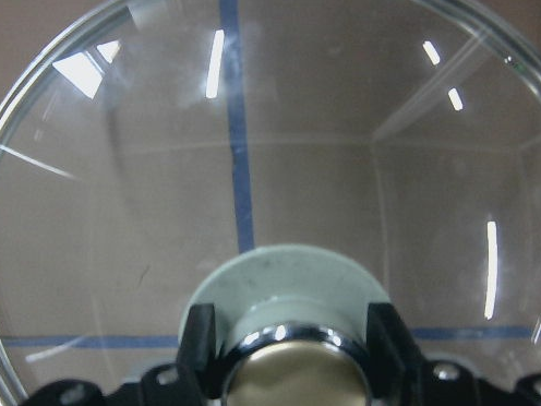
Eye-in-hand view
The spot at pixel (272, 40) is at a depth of 28.3 cm.
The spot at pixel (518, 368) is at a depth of 34.7 cm.
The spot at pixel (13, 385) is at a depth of 20.3 cm.
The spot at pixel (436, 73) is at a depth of 29.0 cm.
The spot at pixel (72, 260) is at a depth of 33.4 cm.
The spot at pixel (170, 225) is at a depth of 32.9 cm.
